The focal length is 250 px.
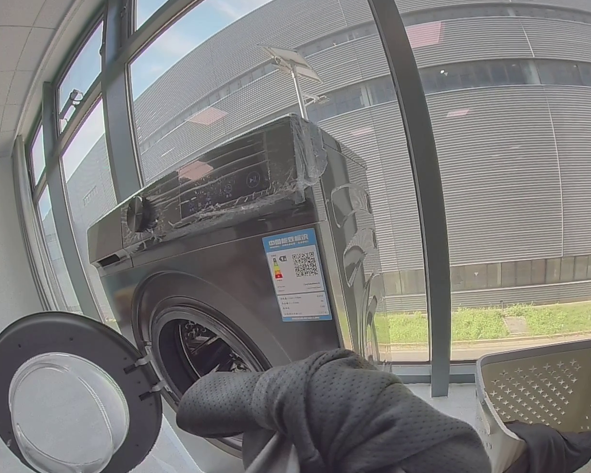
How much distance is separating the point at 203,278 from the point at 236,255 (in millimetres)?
81

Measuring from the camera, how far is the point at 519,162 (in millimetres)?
611

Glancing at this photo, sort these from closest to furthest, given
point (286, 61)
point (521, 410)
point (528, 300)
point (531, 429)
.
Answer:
point (531, 429), point (521, 410), point (528, 300), point (286, 61)

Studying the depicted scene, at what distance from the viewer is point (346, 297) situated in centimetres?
30.4

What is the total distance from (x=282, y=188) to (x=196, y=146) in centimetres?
116.7

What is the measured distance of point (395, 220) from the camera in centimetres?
85.3

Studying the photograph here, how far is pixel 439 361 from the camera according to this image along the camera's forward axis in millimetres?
704

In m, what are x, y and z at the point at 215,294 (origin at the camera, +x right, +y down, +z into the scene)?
(-0.122, 0.084, 0.363)

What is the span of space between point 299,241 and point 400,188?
0.684 meters

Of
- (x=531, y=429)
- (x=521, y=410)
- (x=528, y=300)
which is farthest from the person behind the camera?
(x=528, y=300)

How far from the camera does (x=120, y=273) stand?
47.3 centimetres

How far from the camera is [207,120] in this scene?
3.933ft

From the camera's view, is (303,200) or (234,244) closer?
(303,200)

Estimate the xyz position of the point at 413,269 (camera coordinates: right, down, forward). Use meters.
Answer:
(0.422, 0.107, 0.834)

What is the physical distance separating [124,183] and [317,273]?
59.82 inches

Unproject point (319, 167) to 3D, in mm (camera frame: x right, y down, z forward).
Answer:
(27, -81, 292)

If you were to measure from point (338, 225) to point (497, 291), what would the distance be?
2.663ft

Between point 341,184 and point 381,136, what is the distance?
0.618 m

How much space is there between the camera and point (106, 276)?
51.2cm

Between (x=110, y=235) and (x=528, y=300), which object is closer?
(x=110, y=235)

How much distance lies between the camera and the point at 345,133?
90.8 centimetres

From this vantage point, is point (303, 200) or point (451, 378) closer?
point (303, 200)

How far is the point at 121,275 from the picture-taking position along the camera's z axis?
47.3 cm
